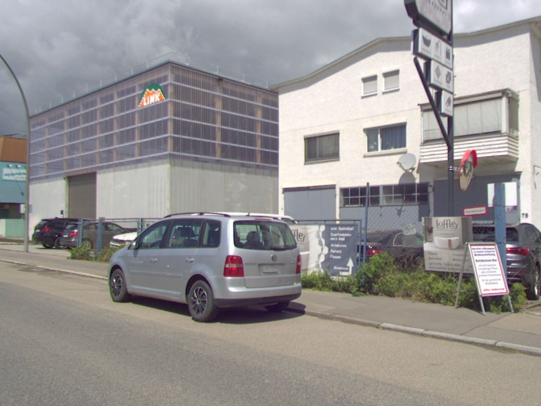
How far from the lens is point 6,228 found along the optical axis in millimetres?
60769

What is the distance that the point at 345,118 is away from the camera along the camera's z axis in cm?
2502

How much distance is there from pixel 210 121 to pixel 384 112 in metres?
24.3

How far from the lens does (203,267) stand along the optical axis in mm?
7369

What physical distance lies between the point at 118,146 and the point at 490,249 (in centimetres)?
3635

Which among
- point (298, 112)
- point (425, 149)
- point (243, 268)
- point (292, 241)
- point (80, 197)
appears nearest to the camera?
point (243, 268)

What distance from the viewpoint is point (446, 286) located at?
8.67 metres

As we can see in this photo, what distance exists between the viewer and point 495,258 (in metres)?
7.78

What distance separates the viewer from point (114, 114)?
1581 inches

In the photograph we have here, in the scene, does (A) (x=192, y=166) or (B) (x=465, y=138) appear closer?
(B) (x=465, y=138)

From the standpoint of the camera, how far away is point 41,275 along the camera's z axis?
15.5 metres

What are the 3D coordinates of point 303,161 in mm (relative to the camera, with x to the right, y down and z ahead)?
(1916, -2220, 26940)

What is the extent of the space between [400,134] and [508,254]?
16.2m

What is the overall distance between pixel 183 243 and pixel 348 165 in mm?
17448

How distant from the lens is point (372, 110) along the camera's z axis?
23.8 m

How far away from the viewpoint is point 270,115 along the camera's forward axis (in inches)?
1779

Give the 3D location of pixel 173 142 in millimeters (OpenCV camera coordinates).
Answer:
(-6679, -4132, 34566)

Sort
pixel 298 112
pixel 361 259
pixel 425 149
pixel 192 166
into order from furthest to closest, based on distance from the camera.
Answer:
pixel 192 166, pixel 298 112, pixel 425 149, pixel 361 259

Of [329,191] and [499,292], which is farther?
[329,191]

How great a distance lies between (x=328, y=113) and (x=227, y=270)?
1988cm

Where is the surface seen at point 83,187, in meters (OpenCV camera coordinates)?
(-16.55, -1.29, 44.97)

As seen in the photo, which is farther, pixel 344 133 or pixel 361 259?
pixel 344 133

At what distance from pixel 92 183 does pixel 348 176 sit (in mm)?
26733
